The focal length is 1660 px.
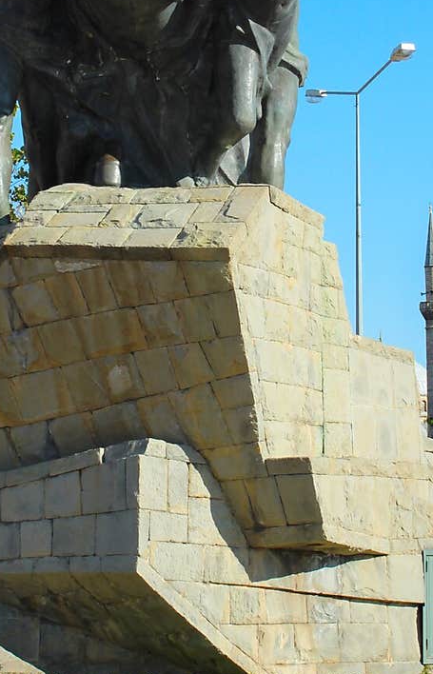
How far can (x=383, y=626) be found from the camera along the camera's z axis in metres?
13.6

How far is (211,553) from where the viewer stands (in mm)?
12422

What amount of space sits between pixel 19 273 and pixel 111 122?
2558 mm

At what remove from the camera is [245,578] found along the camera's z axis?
12.6 meters

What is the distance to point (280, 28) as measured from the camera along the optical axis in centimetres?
1349

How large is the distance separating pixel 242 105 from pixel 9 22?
7.72 feet

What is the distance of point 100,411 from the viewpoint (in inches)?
500

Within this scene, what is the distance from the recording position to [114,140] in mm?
14496

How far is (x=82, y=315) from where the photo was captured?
12404 mm

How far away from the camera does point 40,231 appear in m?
12.3

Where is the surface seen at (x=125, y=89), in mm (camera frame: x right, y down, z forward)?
(-797, -2152, 14386)

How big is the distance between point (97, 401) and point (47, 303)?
0.85m

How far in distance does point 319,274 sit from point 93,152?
2530 mm

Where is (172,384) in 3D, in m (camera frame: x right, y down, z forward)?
(-0.32, 0.35, 12.38)

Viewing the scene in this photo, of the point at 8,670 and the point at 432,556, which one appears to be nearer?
the point at 8,670

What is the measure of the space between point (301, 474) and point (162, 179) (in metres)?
3.33

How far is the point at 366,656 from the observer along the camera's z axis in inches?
528

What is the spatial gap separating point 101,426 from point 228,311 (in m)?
1.49

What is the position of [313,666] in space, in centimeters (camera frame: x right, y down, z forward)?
(74, 251, 1294)
